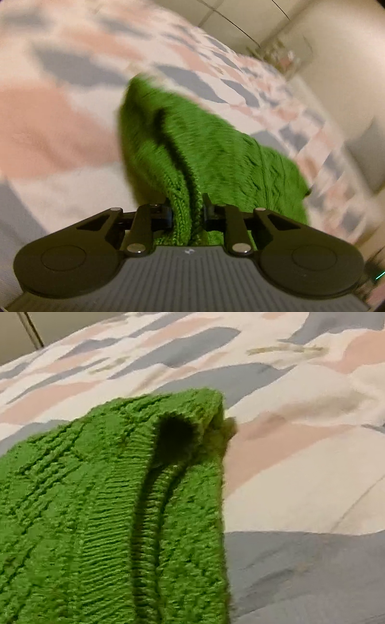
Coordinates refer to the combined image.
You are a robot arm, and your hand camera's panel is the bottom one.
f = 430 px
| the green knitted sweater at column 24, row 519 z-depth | 23.3 centimeters. |
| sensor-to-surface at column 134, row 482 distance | 22.9 centimeters. |
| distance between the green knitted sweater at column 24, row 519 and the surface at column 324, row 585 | 16.7 centimeters. |
